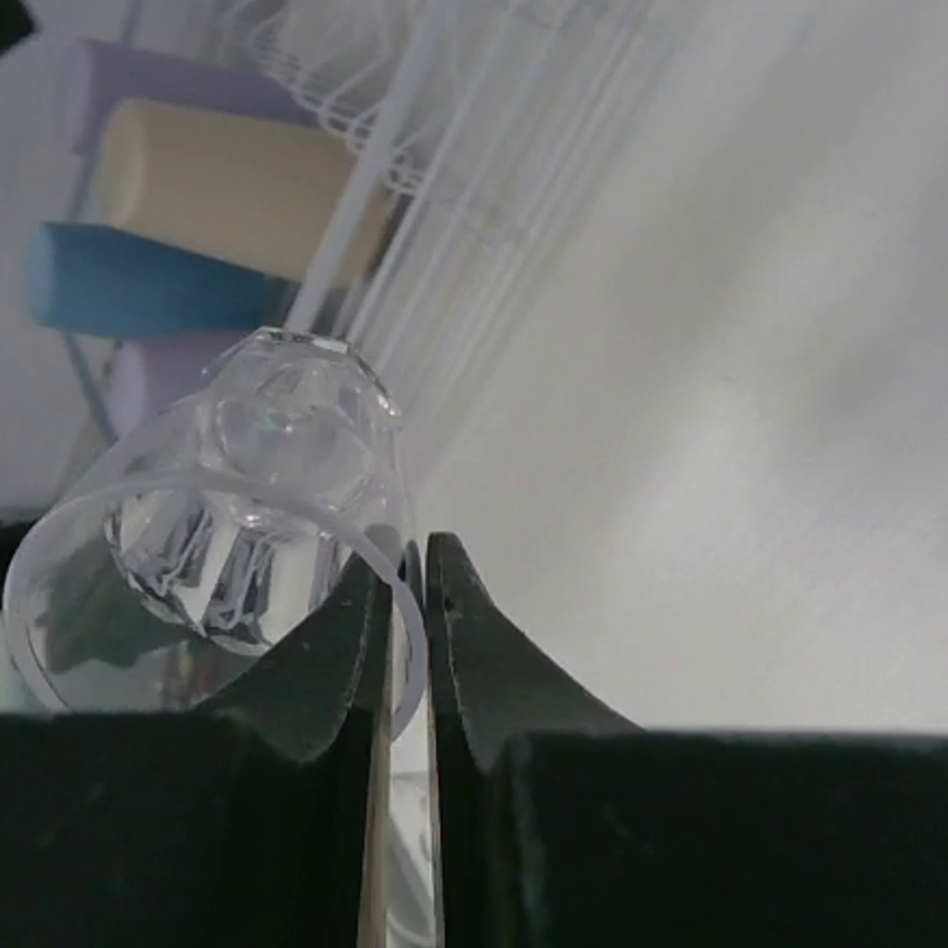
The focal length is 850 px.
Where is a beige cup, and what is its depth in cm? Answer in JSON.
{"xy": [241, 189], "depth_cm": 40.7}
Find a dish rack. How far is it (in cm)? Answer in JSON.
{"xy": [482, 46], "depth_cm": 44.1}
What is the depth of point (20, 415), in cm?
80.9
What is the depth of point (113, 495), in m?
0.117
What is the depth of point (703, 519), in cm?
32.5
